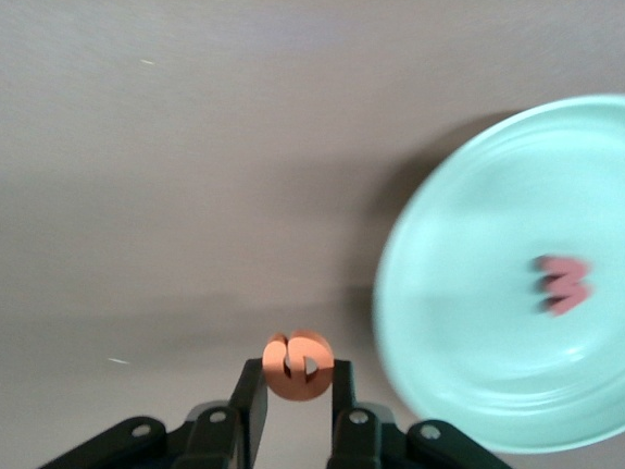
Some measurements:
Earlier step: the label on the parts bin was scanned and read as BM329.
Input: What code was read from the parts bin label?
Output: The parts bin label was read as BM329.
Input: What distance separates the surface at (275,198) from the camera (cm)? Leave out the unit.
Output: 22.0
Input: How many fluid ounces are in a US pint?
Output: There are 16 US fluid ounces in a US pint.
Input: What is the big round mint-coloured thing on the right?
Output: It is a shallow plate or dish.
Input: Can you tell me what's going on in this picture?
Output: A black gripper holds a small orange character-shaped piece beside a mint-green plate that has a pink character-shaped piece on it.
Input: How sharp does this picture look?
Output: Somewhat blurry, especially the plate
